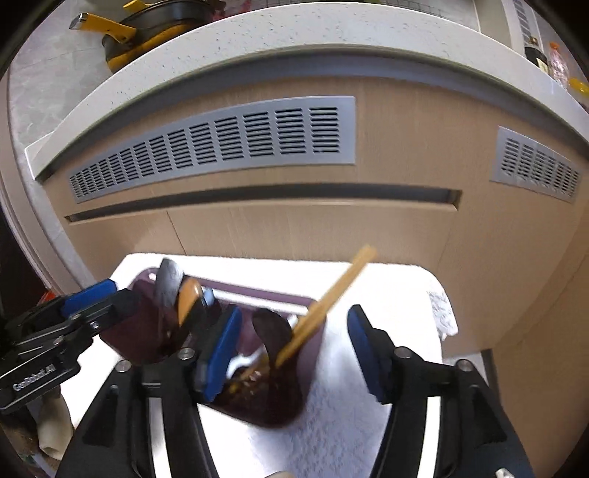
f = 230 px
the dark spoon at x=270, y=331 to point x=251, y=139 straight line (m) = 0.209
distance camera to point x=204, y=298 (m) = 0.154
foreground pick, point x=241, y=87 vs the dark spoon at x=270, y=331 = dark spoon at x=270, y=331
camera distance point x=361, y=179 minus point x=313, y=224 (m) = -0.052
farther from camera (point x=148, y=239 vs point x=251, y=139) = point x=148, y=239
